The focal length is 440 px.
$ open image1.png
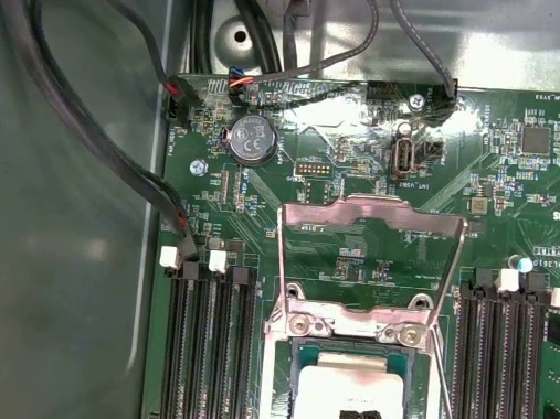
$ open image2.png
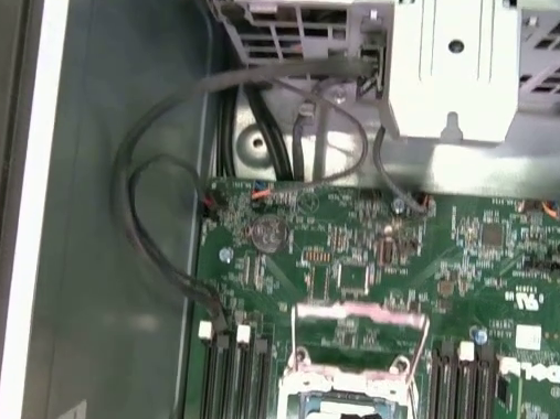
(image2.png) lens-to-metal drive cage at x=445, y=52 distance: 0.164 m
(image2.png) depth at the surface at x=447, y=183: 0.252 m
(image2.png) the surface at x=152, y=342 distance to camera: 0.204 m
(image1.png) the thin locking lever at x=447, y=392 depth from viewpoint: 0.176 m
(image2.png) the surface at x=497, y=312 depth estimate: 0.229 m
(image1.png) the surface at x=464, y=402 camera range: 0.175 m
